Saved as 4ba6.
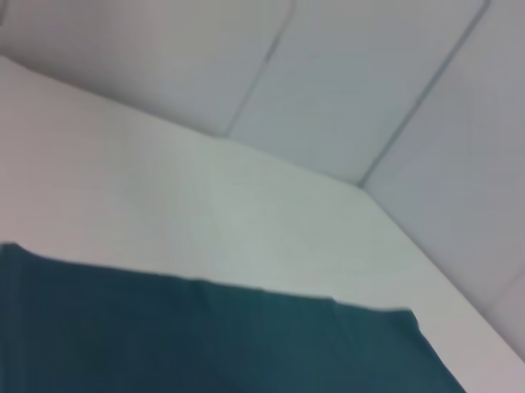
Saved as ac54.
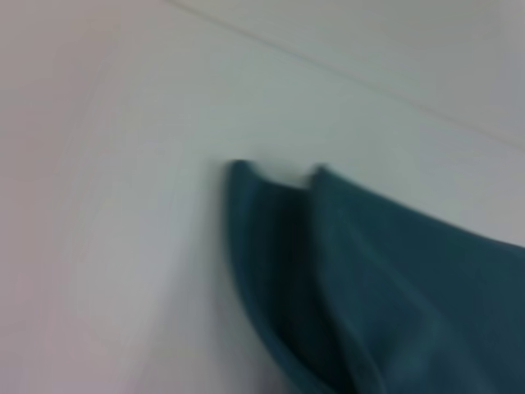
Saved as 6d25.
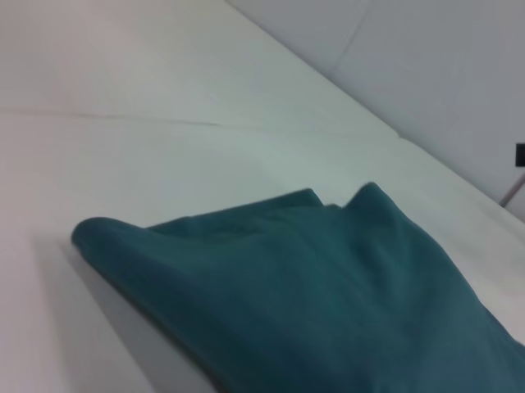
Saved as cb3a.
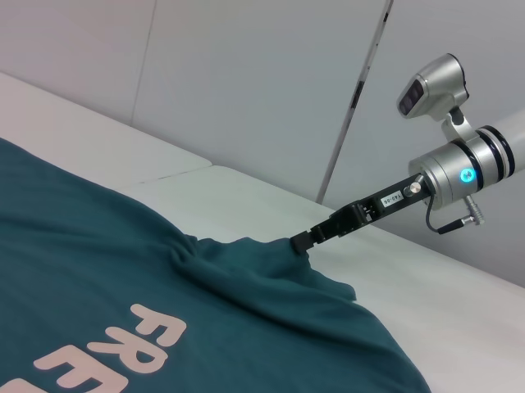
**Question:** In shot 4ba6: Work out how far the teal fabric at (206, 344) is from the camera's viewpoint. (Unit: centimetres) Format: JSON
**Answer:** {"answer_cm": 43.6}

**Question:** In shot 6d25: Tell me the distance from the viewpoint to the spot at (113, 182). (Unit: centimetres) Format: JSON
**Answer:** {"answer_cm": 34.2}

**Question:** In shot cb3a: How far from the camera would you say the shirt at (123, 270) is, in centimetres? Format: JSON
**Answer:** {"answer_cm": 43.7}

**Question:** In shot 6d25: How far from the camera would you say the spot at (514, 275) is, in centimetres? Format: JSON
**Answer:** {"answer_cm": 55.4}

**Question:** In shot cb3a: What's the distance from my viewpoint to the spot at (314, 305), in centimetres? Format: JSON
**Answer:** {"answer_cm": 44.7}

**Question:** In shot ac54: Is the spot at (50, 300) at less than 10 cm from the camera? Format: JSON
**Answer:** {"answer": false}

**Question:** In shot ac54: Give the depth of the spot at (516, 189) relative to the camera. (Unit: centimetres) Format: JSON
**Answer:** {"answer_cm": 42.6}

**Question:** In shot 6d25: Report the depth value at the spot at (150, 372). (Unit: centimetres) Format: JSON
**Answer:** {"answer_cm": 23.1}

